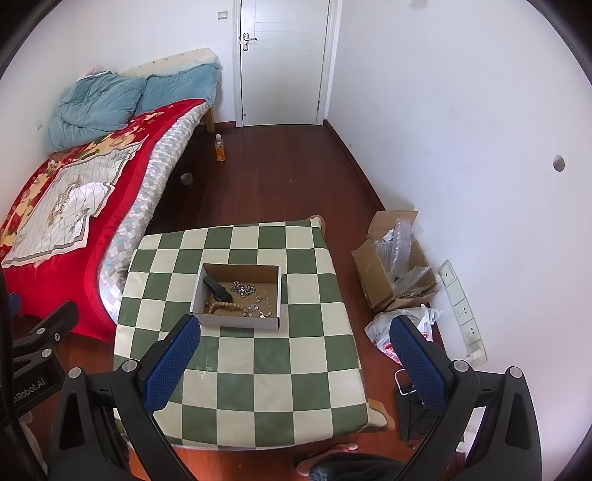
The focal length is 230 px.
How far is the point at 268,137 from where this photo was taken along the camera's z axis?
1.951 metres

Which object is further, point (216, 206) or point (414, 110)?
point (216, 206)

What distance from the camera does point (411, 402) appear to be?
0.693m

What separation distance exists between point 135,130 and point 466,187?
1.882 m

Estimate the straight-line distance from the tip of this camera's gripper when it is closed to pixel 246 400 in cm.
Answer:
36.5

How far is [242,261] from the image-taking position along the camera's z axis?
0.571 meters

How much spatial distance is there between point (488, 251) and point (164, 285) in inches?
39.07

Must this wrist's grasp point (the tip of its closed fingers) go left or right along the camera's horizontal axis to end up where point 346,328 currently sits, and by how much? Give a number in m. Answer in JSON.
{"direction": "right", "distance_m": 0.114}

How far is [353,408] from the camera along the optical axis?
36.9 centimetres

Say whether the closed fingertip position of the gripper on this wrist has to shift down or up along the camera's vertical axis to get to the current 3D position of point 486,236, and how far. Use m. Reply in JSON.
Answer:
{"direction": "up", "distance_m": 0.086}

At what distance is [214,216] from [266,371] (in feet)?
3.494

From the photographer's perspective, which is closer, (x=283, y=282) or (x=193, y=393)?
(x=193, y=393)

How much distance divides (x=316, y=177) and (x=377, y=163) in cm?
45.9

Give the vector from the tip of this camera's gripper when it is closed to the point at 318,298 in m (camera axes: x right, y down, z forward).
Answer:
(0.056, 0.073, 0.394)

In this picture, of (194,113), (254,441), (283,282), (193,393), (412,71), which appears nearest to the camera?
(254,441)

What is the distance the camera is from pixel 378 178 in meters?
1.322

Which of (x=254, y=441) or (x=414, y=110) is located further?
(x=414, y=110)

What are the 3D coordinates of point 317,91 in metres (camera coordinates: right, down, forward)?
(0.234, -1.615, 1.885)

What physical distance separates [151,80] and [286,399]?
2412mm

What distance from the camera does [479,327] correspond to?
59.2 centimetres

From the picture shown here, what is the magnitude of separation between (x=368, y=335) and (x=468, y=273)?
0.484 m

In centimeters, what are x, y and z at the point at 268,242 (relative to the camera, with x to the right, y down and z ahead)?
(-6.9, -2.5, 61.4)

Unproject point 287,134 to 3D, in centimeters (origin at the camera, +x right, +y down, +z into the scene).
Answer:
(-6.6, -113.6, 201.8)

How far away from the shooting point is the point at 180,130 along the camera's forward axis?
1.077 m

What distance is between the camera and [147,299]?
48.0 cm

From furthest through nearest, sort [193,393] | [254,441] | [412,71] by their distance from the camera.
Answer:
[412,71], [193,393], [254,441]

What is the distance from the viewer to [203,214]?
1286 mm
